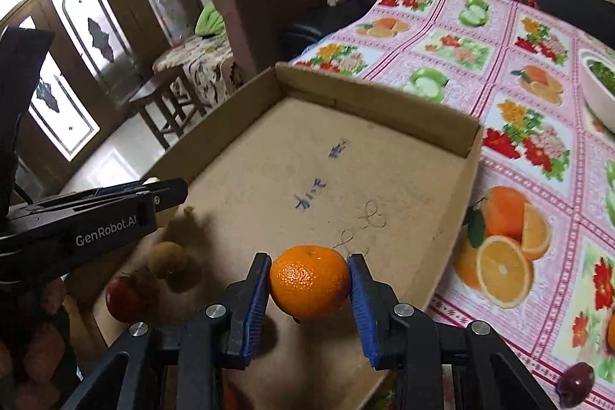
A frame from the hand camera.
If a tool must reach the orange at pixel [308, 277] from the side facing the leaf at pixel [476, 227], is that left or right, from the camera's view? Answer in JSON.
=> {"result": "right"}
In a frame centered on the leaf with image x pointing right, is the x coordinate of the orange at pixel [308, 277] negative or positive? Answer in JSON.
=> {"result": "negative"}
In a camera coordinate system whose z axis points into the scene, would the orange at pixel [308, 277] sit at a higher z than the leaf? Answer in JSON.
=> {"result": "no"}
